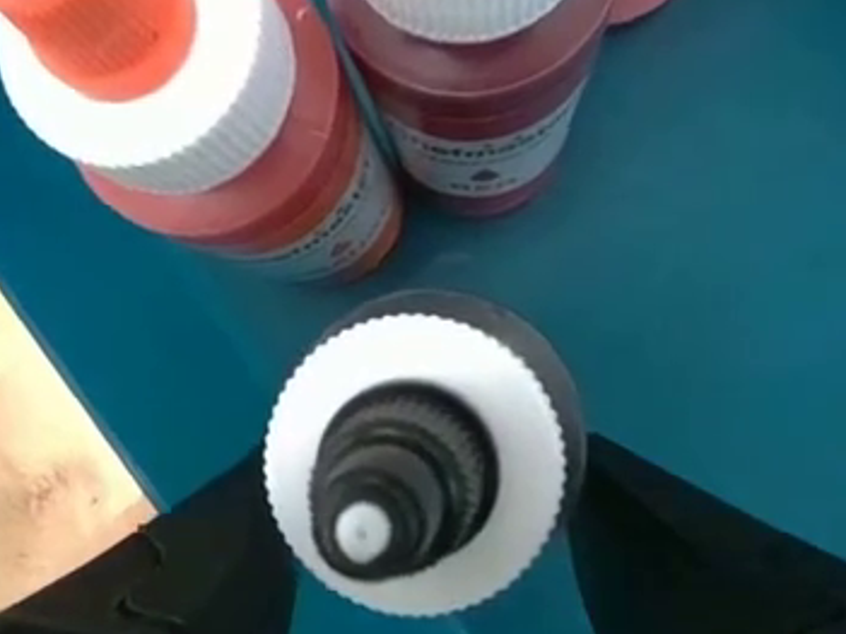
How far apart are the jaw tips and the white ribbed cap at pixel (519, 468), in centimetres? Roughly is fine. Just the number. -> 4
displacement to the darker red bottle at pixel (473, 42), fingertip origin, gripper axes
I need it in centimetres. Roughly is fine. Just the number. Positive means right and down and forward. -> (0, -6, -1)
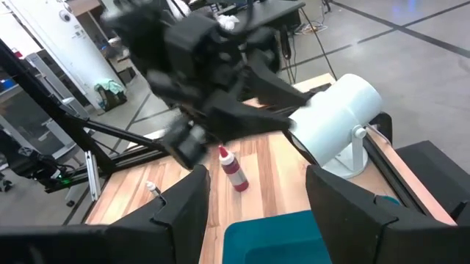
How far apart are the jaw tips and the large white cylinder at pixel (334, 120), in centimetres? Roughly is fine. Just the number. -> 31
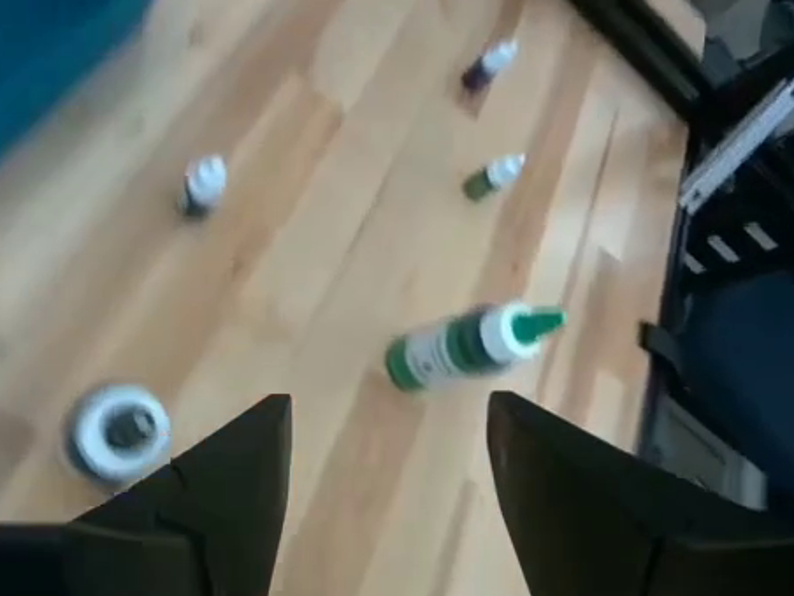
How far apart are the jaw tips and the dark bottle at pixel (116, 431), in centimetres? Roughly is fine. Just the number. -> 19
